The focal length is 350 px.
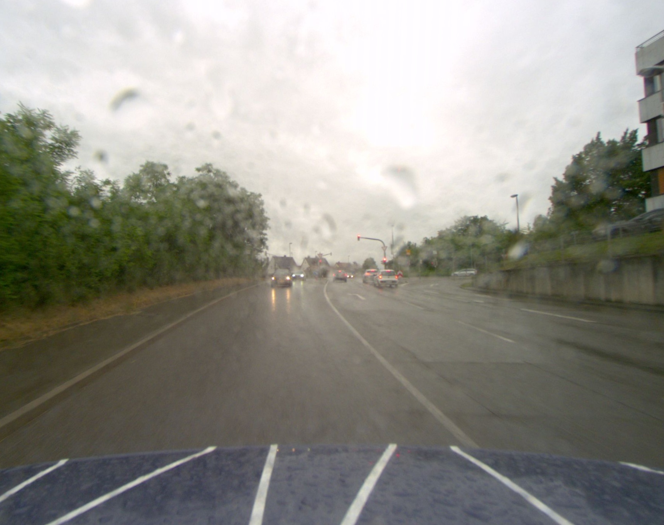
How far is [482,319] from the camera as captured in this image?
11.6 metres

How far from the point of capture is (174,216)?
760 inches

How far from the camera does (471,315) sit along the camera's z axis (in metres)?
12.6

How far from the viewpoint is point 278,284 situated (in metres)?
30.5

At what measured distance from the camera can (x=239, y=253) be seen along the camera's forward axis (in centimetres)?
3571

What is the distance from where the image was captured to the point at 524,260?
2419 centimetres

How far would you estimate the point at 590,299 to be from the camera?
52.4 ft

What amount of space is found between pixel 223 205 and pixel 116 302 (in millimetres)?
22198

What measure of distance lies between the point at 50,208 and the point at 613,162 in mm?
35875

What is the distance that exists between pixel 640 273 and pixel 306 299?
41.4 ft

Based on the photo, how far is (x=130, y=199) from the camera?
14071 millimetres

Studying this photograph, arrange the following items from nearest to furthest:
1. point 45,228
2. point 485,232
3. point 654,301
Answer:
point 45,228
point 654,301
point 485,232

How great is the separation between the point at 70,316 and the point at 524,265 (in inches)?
833

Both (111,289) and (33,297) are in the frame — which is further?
(111,289)

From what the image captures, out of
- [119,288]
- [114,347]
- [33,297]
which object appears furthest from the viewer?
[119,288]

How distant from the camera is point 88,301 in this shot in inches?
372

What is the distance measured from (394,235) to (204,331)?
4687 cm

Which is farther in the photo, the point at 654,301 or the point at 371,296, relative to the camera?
the point at 371,296

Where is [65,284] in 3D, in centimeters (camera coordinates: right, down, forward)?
(-745, 61, 862)

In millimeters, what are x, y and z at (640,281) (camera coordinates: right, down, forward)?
(10165, 650, 13882)

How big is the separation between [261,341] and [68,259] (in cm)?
552

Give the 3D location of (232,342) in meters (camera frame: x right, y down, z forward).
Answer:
(-2.26, 1.76, 7.45)

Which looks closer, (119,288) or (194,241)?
(119,288)
